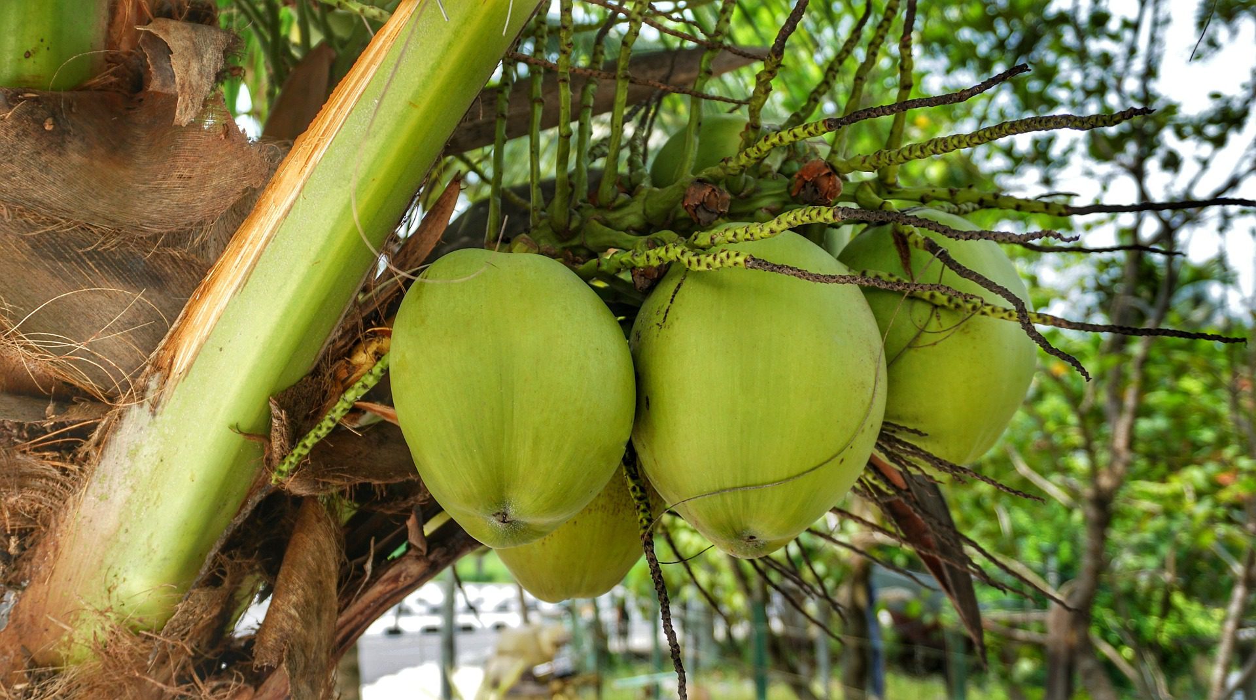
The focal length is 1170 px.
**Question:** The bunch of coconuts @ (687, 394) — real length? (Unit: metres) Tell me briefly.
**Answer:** Roughly 0.421 m.

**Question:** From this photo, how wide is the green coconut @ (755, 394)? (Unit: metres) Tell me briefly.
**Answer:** I'd put it at 0.165 m.

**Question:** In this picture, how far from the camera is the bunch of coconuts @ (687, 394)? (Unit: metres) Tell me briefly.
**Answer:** Roughly 0.775 m.

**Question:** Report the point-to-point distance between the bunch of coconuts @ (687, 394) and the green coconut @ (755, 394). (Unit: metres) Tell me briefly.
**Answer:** Close to 0.047 m.

